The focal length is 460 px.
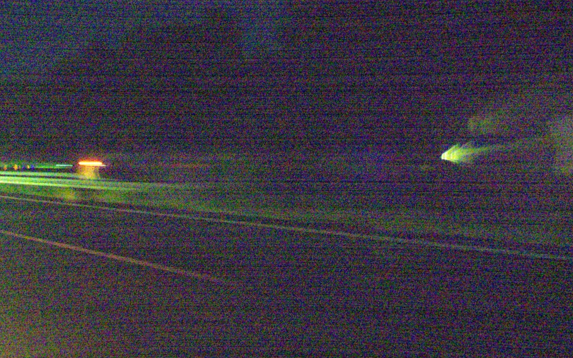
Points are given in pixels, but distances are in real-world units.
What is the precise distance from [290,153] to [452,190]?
2929 cm

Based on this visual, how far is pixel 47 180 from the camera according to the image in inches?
726

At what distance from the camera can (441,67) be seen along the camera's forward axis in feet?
108

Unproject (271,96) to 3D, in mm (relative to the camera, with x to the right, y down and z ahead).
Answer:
(-1351, -6922, 39481)

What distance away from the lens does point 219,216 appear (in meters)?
11.5

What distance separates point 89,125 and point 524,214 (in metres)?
60.4

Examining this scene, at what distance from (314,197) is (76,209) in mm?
7371

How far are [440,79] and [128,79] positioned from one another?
36037 millimetres

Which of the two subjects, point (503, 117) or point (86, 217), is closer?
point (86, 217)

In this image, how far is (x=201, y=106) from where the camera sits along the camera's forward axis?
47.2 meters

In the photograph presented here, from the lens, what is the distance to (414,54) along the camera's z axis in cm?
3457

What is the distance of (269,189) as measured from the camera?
38.8 ft

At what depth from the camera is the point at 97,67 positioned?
5805cm

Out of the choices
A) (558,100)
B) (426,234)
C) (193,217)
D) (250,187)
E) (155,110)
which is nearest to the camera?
(426,234)

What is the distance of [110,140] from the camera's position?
54.9m

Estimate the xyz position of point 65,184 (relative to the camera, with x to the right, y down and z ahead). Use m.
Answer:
(-8.52, 0.22, 16.76)

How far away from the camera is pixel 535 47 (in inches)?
1223

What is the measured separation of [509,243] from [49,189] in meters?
16.6

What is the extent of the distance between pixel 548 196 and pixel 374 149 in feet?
85.9

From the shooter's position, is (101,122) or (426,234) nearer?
(426,234)

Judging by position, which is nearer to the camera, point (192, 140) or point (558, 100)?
point (558, 100)

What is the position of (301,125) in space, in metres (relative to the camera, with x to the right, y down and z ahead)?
(1.16, -4.46, 39.12)

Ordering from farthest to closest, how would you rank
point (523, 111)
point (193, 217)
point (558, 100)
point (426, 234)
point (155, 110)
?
point (155, 110) > point (523, 111) > point (558, 100) > point (193, 217) > point (426, 234)
